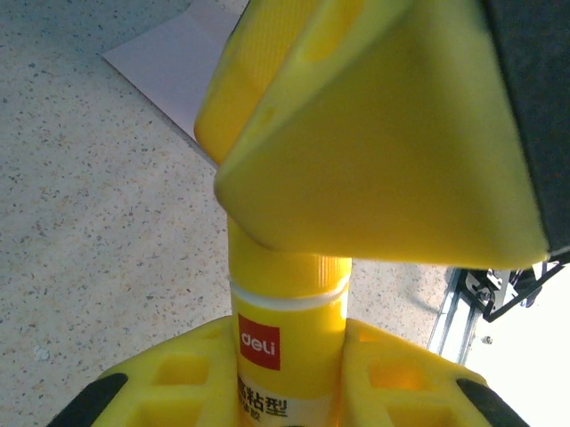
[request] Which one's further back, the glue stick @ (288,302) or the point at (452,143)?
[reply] Probably the glue stick @ (288,302).
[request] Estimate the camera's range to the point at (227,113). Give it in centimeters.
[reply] I'd say 9.1 cm.
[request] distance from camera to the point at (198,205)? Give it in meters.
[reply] 0.301 m or so.
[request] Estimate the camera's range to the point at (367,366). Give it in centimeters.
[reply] It's 6.9 cm away.
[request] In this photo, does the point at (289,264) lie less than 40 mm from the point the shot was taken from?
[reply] No.
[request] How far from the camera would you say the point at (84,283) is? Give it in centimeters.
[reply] The depth is 24.4 cm.
